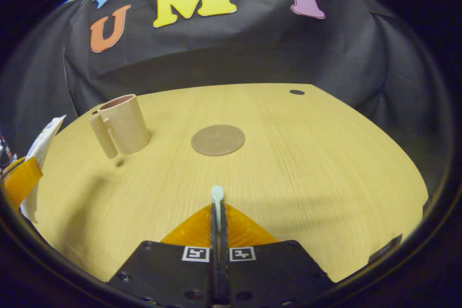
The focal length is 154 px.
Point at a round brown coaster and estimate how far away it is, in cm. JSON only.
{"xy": [218, 140], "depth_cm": 25.3}
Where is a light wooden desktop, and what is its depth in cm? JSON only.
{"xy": [305, 163], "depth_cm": 18.5}
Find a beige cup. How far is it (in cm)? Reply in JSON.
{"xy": [125, 124], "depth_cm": 21.0}
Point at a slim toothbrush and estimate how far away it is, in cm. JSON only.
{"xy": [217, 195], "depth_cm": 15.0}
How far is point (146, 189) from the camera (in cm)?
17.1
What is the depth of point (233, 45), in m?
0.479
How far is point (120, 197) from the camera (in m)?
0.158
